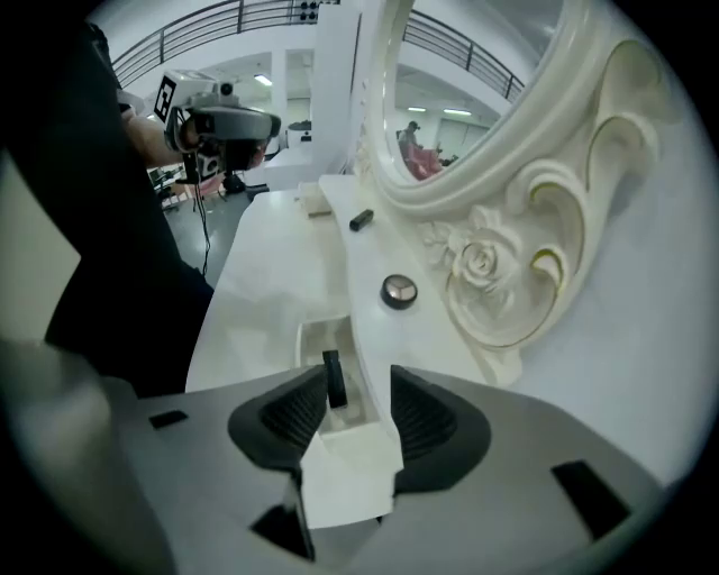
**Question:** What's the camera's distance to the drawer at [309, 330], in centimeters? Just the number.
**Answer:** 23.1

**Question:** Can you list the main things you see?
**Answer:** Dressing table, mirror, open drawer, black stick-like item, round compact, person, handheld gripper

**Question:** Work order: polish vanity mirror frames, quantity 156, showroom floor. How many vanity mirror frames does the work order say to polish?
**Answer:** The work order says to polish 156 frames.

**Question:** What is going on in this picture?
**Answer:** Gripper jaws are at the small open drawer of a white dressing table with an ornate mirror, while a person in dark clothes stands to the left holding another gripper device.

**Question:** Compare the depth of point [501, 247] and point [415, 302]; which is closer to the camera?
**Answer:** point [501, 247]

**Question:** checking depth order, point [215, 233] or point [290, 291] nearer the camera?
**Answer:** point [290, 291]

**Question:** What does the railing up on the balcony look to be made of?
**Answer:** It looks like it's made of metal.

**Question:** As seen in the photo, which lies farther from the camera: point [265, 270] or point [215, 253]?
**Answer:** point [215, 253]

